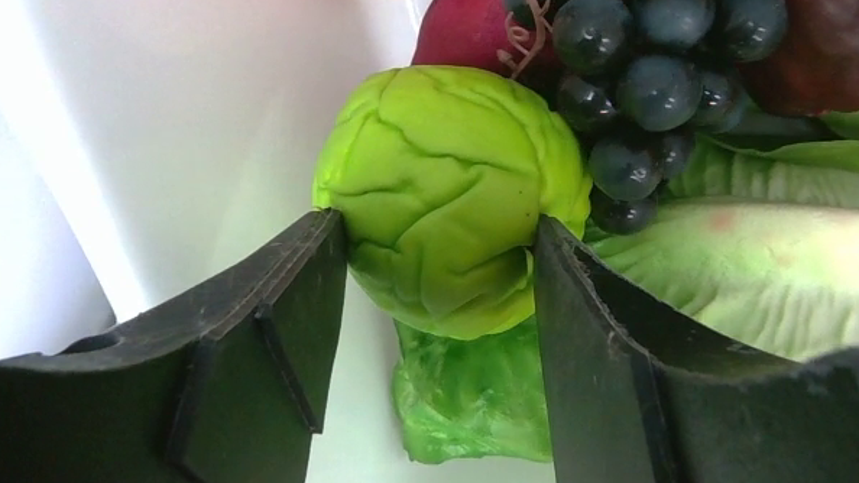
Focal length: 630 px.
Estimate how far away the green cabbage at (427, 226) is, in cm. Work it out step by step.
True size ≈ 6.0 cm
Endpoints: (379, 305), (516, 83)
Size in the image = √((516 - 379)² + (305 - 83)²) = 261 px
Distance = focal length · true size / size in the image = 630 · 6.0 / 261 = 14.5 cm
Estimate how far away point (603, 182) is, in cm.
15.3
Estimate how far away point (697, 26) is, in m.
0.135
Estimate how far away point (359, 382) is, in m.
0.189
